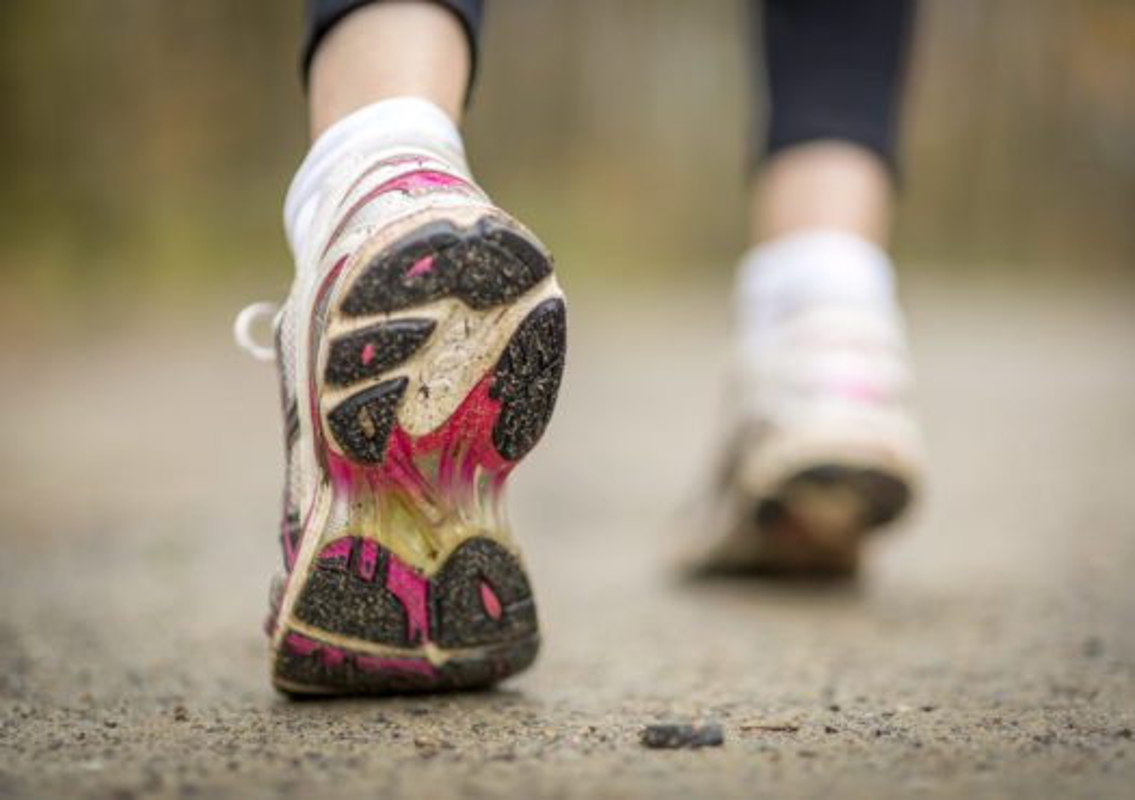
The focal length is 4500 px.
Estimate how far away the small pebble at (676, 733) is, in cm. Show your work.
Edge pixels: (639, 735), (724, 735)
True size parallel to the image plane ≈ 2.8 cm
Apparent size = 724 - 639 = 85 px
Distance = focal length · true size / apparent size = 4500 · 2.8 / 85 = 148.2 cm
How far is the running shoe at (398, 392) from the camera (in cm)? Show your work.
Edge pixels: (422, 152), (405, 693)
True size parallel to the image plane ≈ 18.3 cm
Apparent size = √((422 - 405)² + (693 - 152)²) = 541 px
Distance = focal length · true size / apparent size = 4500 · 18.3 / 541 = 152.2 cm
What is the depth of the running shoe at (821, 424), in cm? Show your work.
Edge pixels: (808, 306), (808, 576)
True size parallel to the image plane ≈ 10.7 cm
Apparent size = 576 - 306 = 270 px
Distance = focal length · true size / apparent size = 4500 · 10.7 / 270 = 178.3 cm
